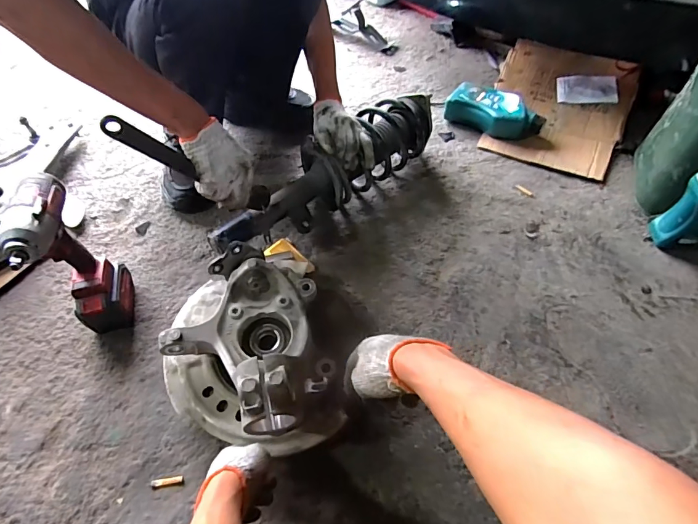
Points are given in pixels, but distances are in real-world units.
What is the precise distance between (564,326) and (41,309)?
96.2 centimetres

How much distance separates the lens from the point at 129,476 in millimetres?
587

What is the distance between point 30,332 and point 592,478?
0.879m

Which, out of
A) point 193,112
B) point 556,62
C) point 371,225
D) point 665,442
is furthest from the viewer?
point 556,62

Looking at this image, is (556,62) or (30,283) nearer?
(30,283)

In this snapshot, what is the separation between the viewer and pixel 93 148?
100.9cm

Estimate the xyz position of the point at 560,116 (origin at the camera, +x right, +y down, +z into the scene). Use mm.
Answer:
(519, -356, 1086)

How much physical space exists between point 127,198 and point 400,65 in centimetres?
83.9

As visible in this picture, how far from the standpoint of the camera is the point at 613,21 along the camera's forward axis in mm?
974

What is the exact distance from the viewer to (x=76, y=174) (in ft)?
3.138

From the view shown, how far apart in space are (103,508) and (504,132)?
3.571 feet

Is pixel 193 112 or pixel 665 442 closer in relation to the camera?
pixel 193 112

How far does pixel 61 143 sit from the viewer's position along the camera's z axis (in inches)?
38.71

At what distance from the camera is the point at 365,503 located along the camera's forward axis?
559 millimetres

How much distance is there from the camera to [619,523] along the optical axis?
0.193 metres

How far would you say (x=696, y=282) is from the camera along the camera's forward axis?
0.816 meters

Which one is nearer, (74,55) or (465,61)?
(74,55)

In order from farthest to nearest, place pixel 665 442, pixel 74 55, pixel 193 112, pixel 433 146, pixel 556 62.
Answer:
pixel 556 62 > pixel 433 146 > pixel 665 442 > pixel 193 112 > pixel 74 55

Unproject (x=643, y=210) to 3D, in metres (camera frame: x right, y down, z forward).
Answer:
(0.608, -0.103, 0.909)

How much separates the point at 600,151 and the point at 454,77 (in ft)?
1.408

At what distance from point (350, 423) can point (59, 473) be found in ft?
1.495

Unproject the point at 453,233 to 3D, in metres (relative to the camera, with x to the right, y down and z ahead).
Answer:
(0.213, -0.055, 0.878)

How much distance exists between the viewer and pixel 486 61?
49.35 inches
